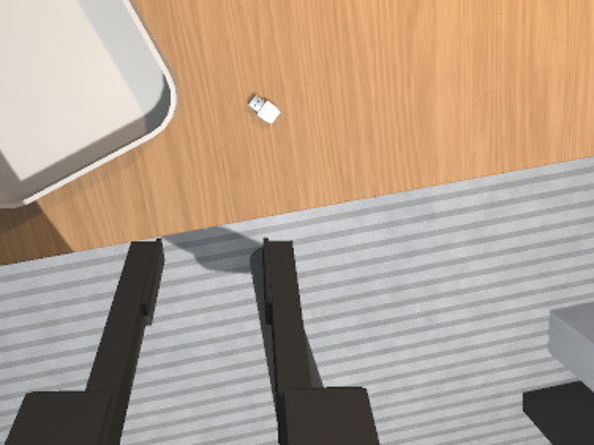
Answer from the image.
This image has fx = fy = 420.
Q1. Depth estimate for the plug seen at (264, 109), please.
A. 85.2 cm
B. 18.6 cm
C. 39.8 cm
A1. C

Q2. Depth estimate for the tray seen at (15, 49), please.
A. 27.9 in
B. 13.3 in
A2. B

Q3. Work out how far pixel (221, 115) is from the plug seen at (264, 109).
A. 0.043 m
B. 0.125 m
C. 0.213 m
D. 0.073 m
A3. A

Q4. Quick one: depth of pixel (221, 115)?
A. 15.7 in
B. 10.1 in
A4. A

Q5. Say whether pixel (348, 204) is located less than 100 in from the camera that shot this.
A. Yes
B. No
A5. A

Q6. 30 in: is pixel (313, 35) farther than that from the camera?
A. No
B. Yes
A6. A

